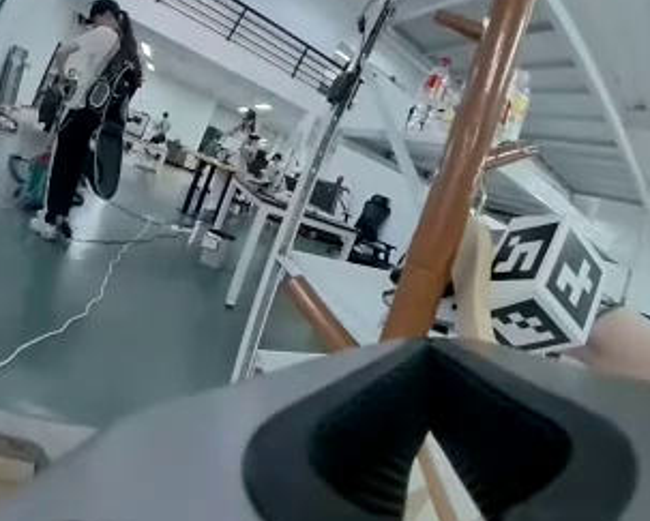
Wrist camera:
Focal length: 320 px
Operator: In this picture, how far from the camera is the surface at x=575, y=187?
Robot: 1697 mm
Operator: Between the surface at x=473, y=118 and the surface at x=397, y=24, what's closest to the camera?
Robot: the surface at x=473, y=118
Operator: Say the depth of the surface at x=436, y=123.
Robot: 640 mm
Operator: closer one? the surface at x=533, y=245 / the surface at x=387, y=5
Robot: the surface at x=533, y=245
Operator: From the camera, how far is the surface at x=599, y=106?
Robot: 699 mm
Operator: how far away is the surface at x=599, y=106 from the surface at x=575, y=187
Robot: 1283 mm
